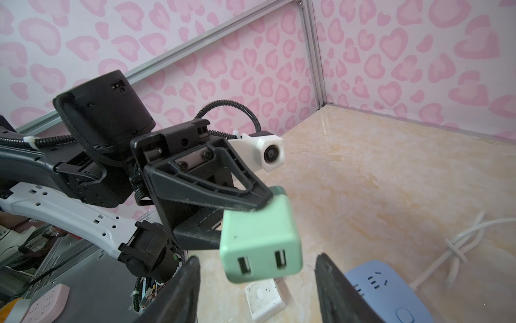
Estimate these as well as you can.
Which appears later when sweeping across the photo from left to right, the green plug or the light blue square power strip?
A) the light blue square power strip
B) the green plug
A)
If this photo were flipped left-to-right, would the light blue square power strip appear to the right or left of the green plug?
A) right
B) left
B)
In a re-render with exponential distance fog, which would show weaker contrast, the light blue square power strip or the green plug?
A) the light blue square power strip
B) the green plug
A)
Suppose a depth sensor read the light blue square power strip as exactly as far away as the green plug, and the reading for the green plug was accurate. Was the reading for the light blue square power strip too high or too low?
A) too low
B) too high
A)
